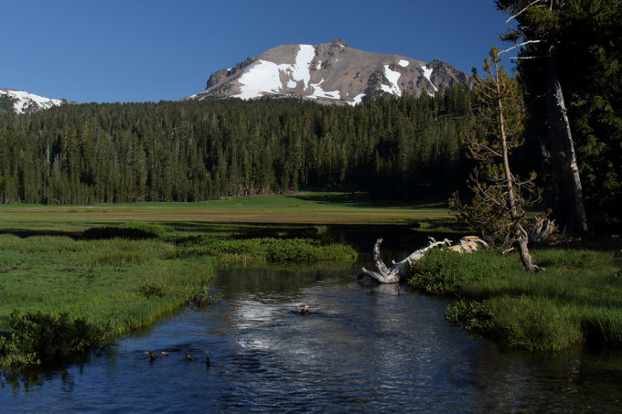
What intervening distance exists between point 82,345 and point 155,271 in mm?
12168

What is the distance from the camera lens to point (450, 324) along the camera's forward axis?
17690 mm

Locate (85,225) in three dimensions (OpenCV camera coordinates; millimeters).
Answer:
(-25639, 2089, 62469)

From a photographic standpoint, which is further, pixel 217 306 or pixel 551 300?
pixel 217 306

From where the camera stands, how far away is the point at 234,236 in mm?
46372

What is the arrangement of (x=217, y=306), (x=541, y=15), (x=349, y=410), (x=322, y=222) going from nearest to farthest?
(x=349, y=410) < (x=217, y=306) < (x=541, y=15) < (x=322, y=222)

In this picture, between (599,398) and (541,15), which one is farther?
(541,15)

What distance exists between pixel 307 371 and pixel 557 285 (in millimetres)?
10579

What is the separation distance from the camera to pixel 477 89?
2035 cm

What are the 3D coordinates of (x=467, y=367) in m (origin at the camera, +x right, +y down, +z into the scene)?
(3.74, 3.84, 13.36)

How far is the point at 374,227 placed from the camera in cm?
6469

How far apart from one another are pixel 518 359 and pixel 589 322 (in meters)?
2.99

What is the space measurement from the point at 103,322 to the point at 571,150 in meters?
24.7

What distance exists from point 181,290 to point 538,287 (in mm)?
13363

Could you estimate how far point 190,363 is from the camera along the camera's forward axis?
44.8ft

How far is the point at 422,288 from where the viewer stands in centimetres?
2465

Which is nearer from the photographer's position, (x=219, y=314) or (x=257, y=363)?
(x=257, y=363)

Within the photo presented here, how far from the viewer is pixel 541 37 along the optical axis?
100 feet

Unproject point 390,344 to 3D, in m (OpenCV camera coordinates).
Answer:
(2.19, 3.82, 15.50)

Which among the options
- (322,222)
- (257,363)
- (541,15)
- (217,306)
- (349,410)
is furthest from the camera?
(322,222)

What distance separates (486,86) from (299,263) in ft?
57.9

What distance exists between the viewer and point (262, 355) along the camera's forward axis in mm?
14388

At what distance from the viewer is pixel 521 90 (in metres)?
39.9
